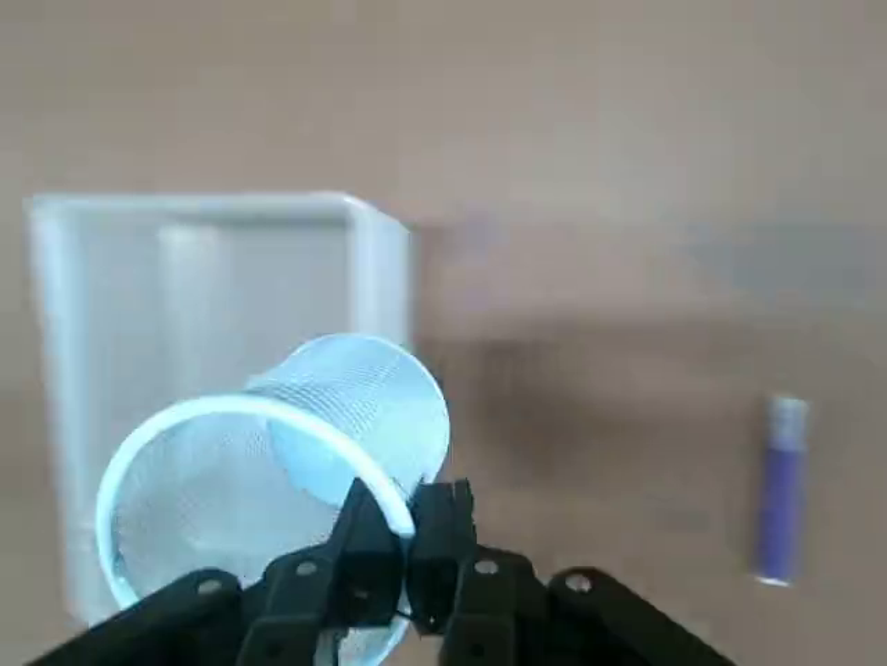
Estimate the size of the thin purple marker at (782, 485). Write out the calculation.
True size ≈ 13.2 cm
Endpoints: (775, 584), (790, 396)
Size in pixels = √((790 - 775)² + (584 - 396)²) = 189 px
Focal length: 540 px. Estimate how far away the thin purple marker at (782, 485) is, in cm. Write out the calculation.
Depth = focal length · true size / size in pixels = 540 · 13.2 / 189 = 37.7 cm
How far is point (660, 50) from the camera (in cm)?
34.4
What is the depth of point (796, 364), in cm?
35.1
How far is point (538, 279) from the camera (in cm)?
38.4
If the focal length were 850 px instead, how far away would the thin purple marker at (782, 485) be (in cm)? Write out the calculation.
Depth = focal length · true size / size in pixels = 850 · 13.2 / 189 = 59.4 cm
